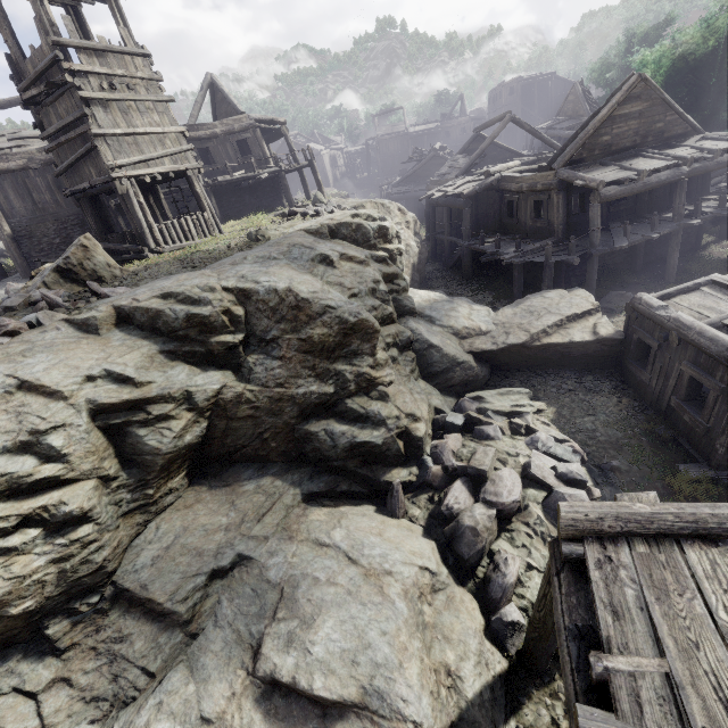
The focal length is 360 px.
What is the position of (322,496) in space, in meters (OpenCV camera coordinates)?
(-1.04, 3.31, 9.08)

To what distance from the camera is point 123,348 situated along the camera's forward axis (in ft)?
24.2

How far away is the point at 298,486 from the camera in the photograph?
8.91m

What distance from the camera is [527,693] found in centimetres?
626

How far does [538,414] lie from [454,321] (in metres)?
4.55

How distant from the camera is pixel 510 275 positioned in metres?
21.9

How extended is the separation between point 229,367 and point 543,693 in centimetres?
864

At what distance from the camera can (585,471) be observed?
31.1 feet

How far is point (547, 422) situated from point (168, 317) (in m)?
10.8

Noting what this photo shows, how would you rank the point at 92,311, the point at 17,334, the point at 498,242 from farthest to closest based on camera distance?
the point at 498,242
the point at 92,311
the point at 17,334

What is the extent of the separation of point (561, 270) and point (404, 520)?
15592 millimetres

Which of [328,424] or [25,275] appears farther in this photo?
[25,275]

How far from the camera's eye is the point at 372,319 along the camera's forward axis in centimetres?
941

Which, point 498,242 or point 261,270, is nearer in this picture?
point 261,270

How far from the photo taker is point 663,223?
1705cm

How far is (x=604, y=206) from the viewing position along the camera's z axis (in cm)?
1803

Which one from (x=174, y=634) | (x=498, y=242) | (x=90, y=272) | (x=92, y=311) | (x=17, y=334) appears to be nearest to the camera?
(x=174, y=634)

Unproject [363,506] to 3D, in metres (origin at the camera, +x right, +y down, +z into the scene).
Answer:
(-0.01, 3.56, 9.08)

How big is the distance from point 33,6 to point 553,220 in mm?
20623

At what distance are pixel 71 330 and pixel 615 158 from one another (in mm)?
22290

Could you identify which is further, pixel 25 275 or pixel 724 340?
pixel 25 275

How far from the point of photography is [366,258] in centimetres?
1254

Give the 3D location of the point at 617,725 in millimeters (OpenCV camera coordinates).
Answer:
(1904, 2717, 2738)
